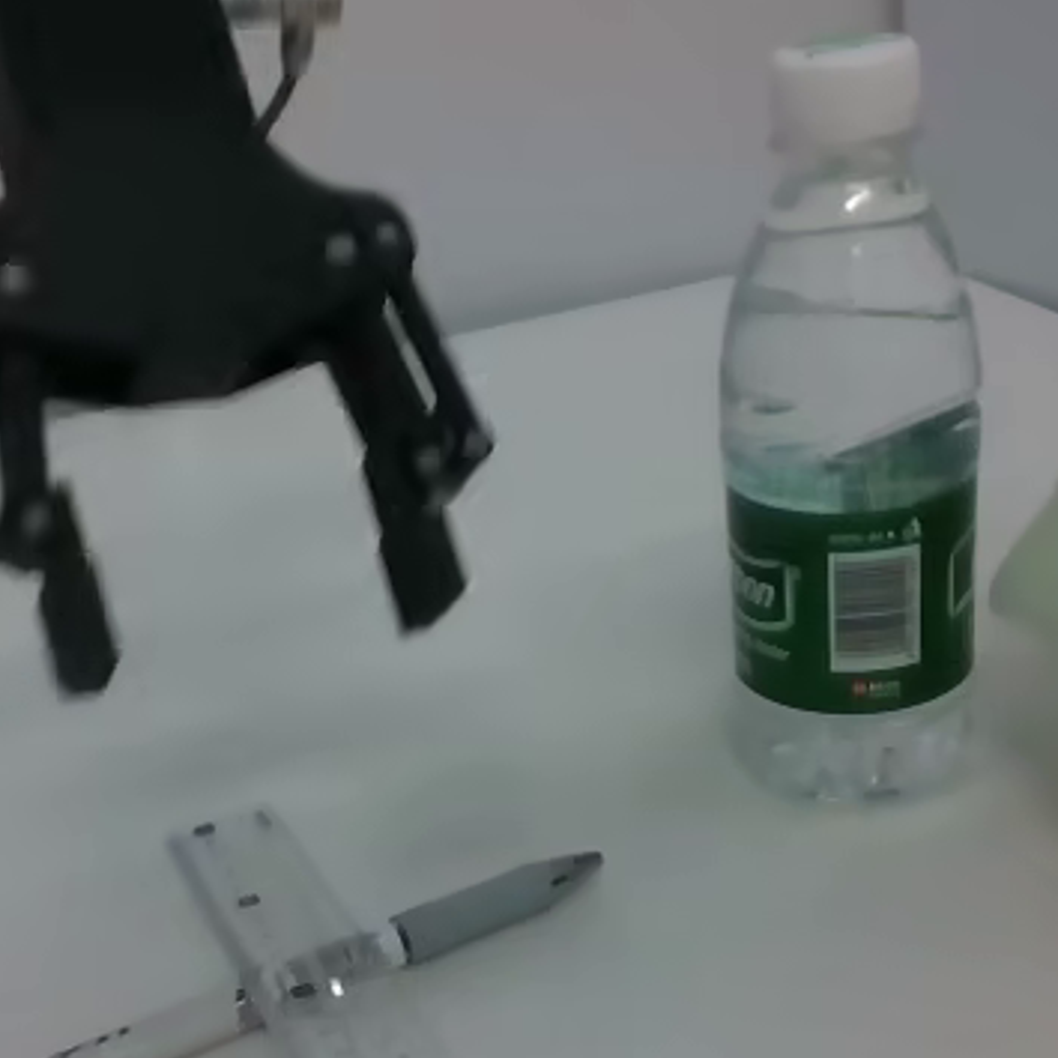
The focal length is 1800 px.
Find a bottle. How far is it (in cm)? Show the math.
Location: (847, 381)
Edges: (850, 40), (850, 799)
Apparent size = 799 - 40 = 759 px
True size ≈ 17.6 cm
Distance = focal length × true size / apparent size = 1800 × 17.6 / 759 = 41.7 cm
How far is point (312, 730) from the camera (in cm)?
52.1
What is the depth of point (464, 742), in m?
0.504
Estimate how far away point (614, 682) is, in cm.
52.5
